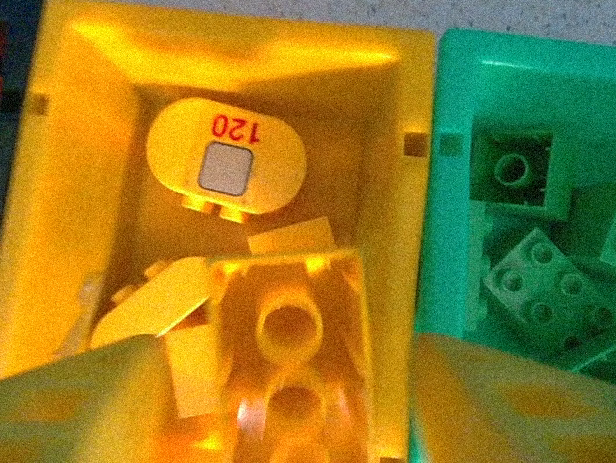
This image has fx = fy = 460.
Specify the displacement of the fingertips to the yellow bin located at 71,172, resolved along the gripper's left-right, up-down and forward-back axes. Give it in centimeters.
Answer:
Left: 7.0cm / up: 1.1cm / forward: 6.6cm
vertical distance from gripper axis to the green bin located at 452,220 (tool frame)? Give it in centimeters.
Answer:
Up: 0.8cm
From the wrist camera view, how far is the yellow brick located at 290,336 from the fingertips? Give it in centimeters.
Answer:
2.8cm
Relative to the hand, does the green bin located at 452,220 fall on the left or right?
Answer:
Right
